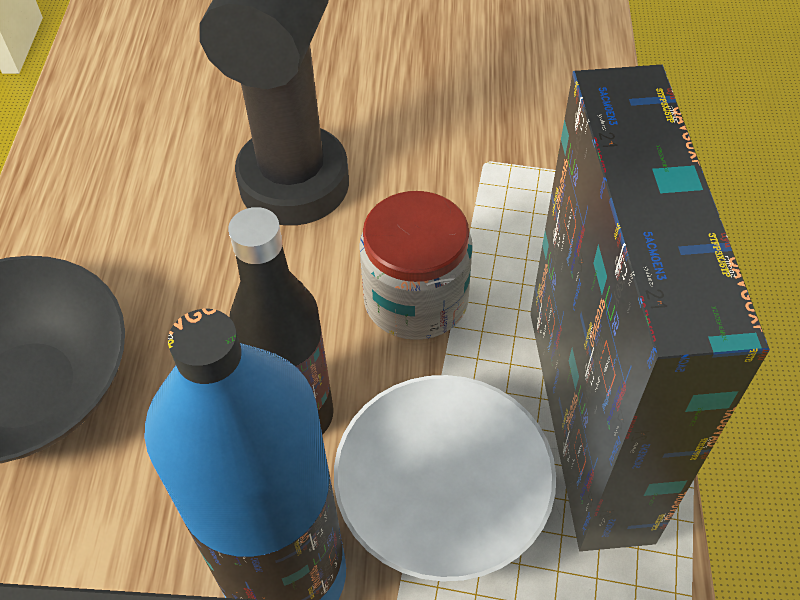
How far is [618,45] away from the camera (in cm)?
98.4

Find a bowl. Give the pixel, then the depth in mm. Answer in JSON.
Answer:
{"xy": [444, 478], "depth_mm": 698}

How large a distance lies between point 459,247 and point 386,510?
205 mm

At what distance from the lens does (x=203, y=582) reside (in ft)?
2.17

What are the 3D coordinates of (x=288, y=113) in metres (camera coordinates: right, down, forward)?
(-0.092, -0.153, 0.762)

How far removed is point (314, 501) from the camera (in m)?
0.51

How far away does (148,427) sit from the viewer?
1.524 ft

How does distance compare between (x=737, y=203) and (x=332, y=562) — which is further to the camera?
(x=737, y=203)

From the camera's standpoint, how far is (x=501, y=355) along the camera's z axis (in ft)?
2.51

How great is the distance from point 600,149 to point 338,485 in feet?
0.97

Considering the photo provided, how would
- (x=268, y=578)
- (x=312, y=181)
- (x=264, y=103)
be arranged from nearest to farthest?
(x=268, y=578)
(x=264, y=103)
(x=312, y=181)

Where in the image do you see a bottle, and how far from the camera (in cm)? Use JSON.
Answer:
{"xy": [246, 464], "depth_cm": 44.1}

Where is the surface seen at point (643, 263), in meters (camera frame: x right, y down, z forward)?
(0.127, -0.019, 0.483)

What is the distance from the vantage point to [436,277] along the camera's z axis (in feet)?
2.32

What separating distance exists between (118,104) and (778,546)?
123.8cm

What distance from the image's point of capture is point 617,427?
0.53 meters

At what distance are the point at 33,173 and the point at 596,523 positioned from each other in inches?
24.27

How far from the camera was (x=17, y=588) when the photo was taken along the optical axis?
192 mm

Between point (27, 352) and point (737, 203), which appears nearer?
point (27, 352)
